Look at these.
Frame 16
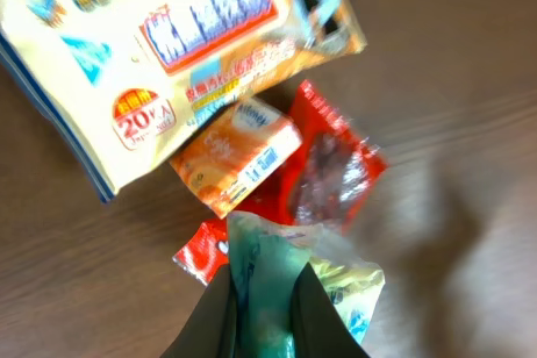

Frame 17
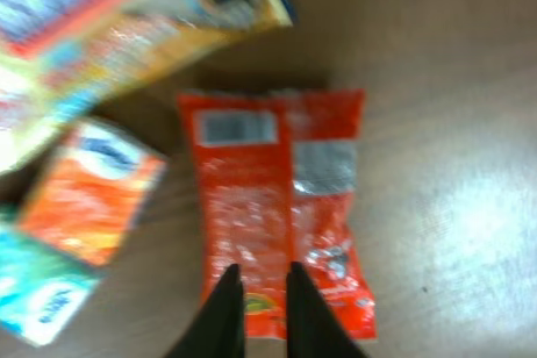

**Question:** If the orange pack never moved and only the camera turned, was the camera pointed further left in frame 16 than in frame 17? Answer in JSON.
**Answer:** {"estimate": "yes"}

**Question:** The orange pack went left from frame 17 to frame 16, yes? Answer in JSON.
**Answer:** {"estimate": "no"}

